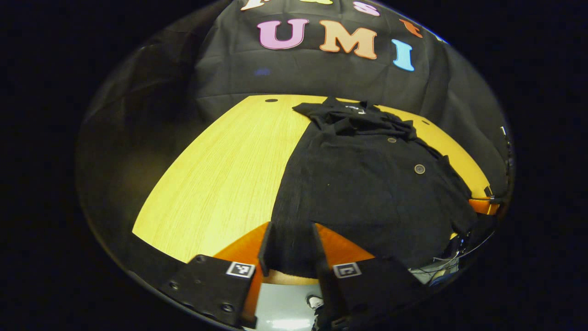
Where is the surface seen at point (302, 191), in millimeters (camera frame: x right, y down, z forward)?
(10, 32, 171)

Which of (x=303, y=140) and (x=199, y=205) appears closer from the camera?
(x=199, y=205)

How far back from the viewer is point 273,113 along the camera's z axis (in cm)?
40.3

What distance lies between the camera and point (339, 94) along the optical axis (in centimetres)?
70.2

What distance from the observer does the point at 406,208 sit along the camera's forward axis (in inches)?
5.39

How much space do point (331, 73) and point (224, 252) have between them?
87.4cm

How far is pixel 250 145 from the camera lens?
0.844 feet

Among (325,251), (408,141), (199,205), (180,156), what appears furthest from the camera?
(408,141)

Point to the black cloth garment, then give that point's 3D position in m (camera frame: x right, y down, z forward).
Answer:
[367,193], at (0.092, 0.037, 0.163)

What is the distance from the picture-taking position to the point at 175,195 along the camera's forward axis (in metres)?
0.16

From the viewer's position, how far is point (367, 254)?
0.237 ft

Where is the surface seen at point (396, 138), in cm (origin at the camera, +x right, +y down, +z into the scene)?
(23.9, -7.6, 27.0)

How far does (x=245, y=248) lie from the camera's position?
8.7 centimetres

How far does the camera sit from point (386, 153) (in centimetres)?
22.5

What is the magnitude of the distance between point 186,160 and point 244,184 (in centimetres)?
14.9

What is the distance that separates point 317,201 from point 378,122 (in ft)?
0.82

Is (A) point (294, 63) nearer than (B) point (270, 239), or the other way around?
(B) point (270, 239)

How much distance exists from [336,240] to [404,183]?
0.508 ft
